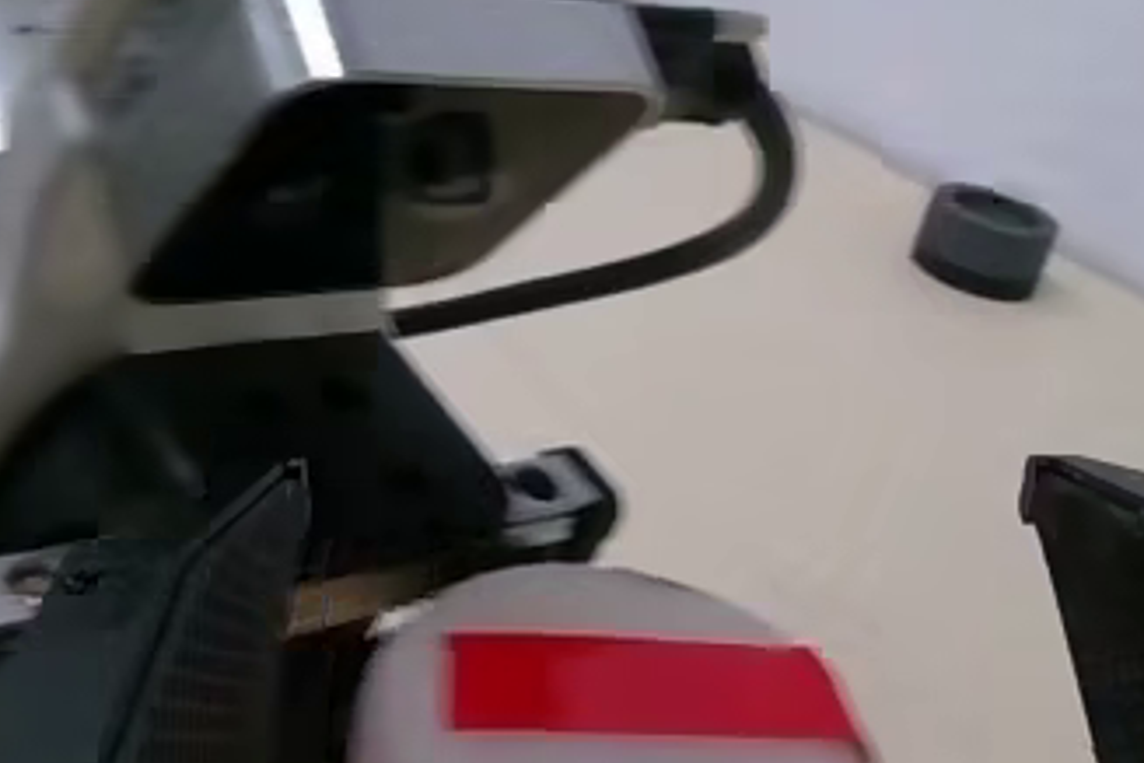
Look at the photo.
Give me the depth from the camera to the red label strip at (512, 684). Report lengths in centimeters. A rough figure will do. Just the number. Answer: 10
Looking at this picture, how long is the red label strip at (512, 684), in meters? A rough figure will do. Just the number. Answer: 0.03
